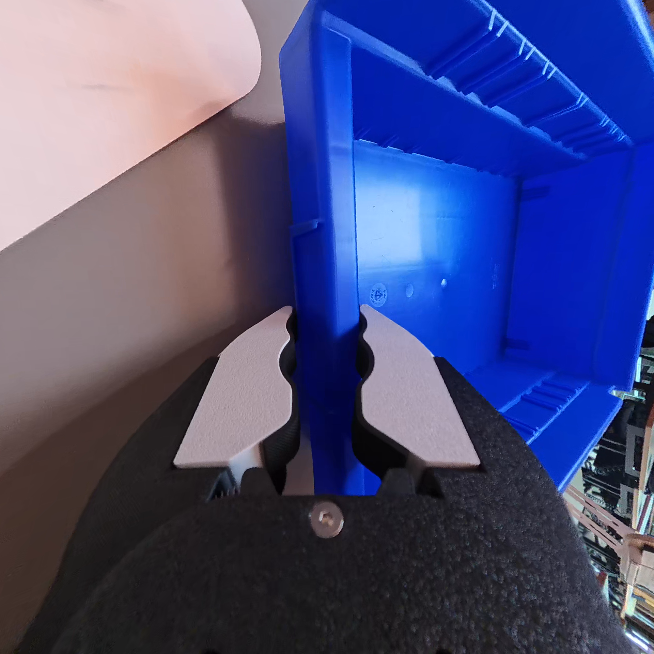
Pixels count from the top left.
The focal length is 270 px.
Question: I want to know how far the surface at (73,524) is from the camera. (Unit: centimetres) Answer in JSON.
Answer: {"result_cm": 11.0}

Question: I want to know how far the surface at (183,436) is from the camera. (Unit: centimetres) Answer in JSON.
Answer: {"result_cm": 6.8}

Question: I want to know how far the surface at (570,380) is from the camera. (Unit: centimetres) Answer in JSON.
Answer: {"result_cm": 25.8}

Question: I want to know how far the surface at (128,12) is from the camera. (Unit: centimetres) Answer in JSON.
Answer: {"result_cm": 9.6}

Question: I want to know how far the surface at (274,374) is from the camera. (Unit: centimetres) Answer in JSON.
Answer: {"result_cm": 8.7}

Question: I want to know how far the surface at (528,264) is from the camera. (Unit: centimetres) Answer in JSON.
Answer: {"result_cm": 28.3}

